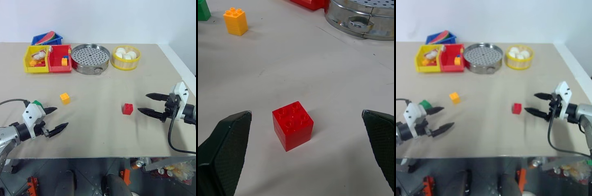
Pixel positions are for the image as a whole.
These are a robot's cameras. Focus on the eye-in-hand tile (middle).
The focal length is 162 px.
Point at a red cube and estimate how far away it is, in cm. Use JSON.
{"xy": [292, 125], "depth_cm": 14.5}
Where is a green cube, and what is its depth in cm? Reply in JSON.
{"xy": [199, 10], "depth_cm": 34.4}
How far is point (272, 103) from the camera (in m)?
0.20
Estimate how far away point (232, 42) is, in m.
0.31
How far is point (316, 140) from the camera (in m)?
0.17
